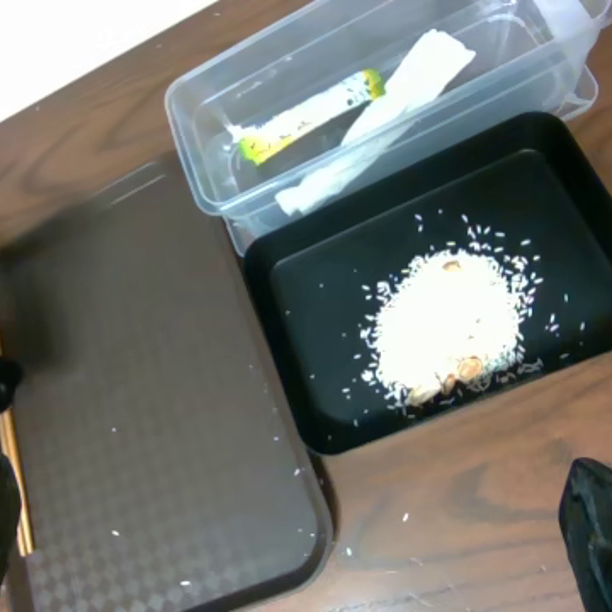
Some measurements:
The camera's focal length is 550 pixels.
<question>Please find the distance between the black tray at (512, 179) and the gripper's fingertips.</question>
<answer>41.9 centimetres</answer>
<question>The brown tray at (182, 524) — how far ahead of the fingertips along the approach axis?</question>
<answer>26.9 centimetres</answer>
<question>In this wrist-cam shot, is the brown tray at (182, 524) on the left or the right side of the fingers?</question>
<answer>left</answer>
